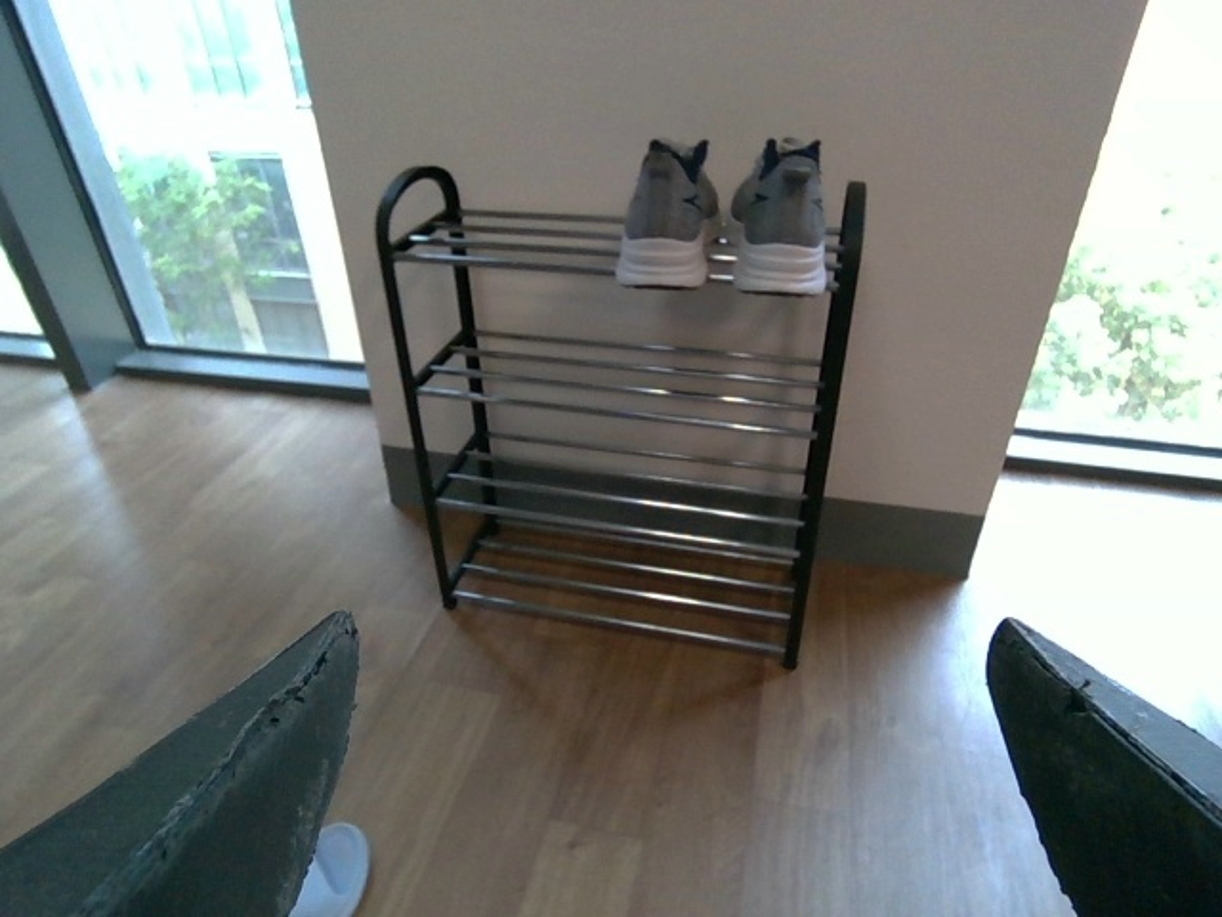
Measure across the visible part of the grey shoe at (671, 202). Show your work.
True size ≈ 12.9 cm
Edge pixels: (659, 287), (679, 151)
Apparent size = √((679 - 659)² + (287 - 151)²) = 137 px
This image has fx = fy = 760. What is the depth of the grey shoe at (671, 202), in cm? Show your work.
Distance = focal length × true size / apparent size = 760 × 12.9 / 137 = 71.6 cm
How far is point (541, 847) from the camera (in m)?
0.771
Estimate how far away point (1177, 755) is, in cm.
7.3
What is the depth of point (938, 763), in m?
0.827
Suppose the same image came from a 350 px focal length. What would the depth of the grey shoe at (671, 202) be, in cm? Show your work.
Distance = focal length × true size / apparent size = 350 × 12.9 / 137 = 33.0 cm
